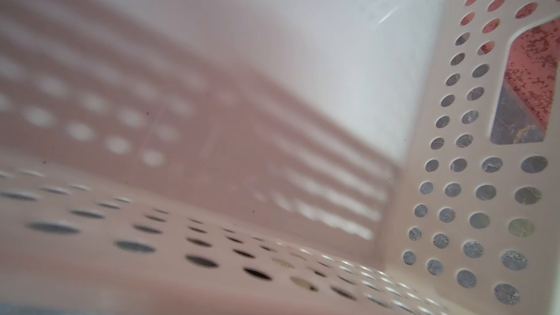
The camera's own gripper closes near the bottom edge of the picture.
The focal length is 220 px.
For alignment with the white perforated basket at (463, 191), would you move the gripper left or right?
right
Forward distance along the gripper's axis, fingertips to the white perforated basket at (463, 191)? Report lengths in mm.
47 mm
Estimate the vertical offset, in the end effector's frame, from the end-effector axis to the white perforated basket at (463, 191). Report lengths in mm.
up: 27 mm
